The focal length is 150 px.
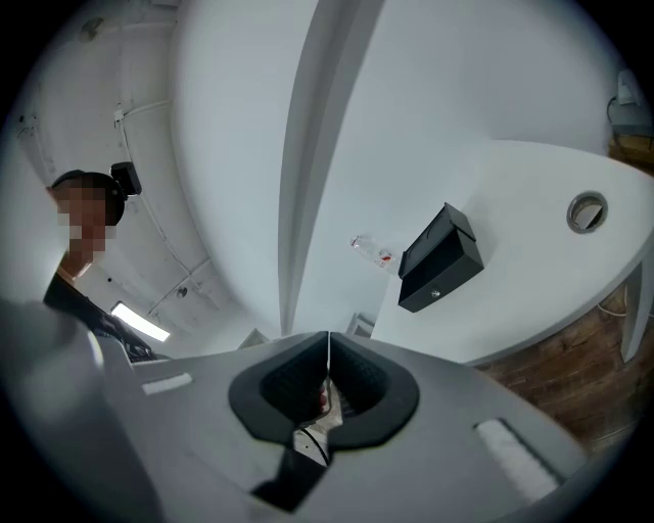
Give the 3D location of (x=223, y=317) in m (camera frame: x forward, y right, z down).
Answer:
(2.863, -2.294, 1.265)

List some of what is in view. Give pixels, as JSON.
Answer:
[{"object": "box", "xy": [439, 257]}]

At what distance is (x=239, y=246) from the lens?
1.283 m

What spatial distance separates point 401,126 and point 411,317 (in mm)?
656

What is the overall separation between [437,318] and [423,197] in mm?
484

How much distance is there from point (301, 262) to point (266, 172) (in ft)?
2.319

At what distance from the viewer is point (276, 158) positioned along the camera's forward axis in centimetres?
58.4

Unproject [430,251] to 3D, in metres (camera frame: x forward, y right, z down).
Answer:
(0.363, 0.267, -0.019)

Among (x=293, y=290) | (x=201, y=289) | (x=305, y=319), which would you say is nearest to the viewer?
(x=293, y=290)

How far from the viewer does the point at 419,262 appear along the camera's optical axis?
39.7 centimetres

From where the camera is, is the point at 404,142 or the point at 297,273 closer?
the point at 404,142

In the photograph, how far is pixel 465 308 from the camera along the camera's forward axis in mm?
229

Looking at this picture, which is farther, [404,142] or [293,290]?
[293,290]

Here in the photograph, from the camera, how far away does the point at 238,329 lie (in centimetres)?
282.8

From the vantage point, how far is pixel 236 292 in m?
2.466

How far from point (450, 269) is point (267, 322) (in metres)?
2.917

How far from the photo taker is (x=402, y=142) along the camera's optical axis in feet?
1.524

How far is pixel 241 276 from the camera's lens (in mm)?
1749
